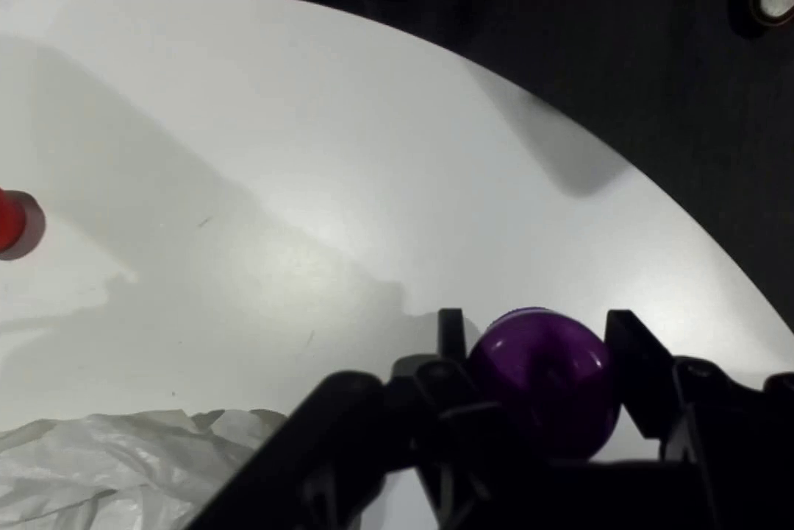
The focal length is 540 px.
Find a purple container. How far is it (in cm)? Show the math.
Location: (539, 363)
Opposite edges: (495, 320), (610, 434)
Size in the image = sqrt((610 - 495)**2 + (434 - 320)**2) = 162 px
True size ~ 4.4 cm
Distance = focal length * true size / size in the image = 540 * 4.4 / 162 = 14.7 cm
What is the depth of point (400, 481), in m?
0.304
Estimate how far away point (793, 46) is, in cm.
111.9
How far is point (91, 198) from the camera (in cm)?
33.3
